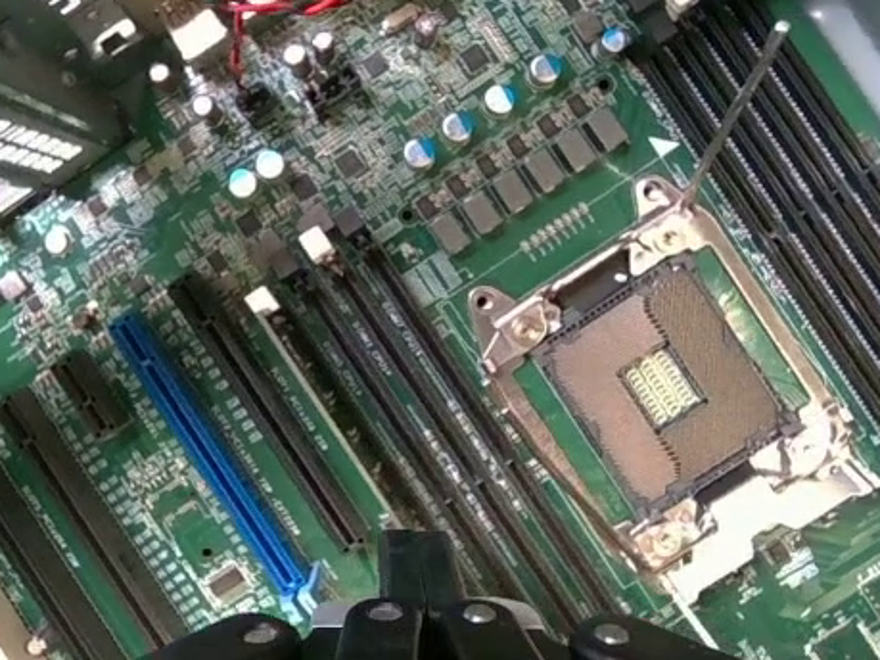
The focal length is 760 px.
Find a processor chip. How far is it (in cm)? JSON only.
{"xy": [654, 375], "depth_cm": 21.2}
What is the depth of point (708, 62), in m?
0.206
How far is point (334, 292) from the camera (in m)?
0.216
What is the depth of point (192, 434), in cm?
20.9
